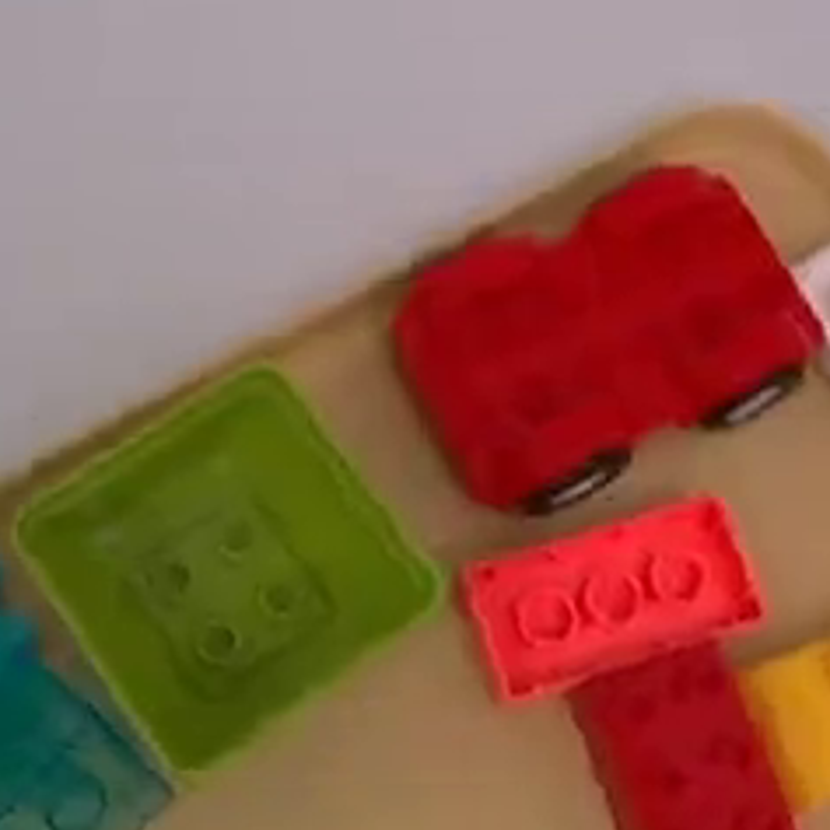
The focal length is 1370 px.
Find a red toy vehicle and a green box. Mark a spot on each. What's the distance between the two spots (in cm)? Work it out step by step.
Red toy vehicle: pixel (660, 316), depth: about 31.8 cm
Green box: pixel (222, 569), depth: about 29.5 cm
Difference in the image plane: about 11.4 cm
Depth difference = 31.8 - 29.5 = 2.3 cm
Total distance = sqrt(difference in the image plane^2 + depth difference^2) = sqrt(11.4^2 + 2.3^2) = 11.6 cm
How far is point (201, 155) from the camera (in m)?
0.351
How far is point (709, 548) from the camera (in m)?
0.315
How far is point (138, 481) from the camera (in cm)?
28.8
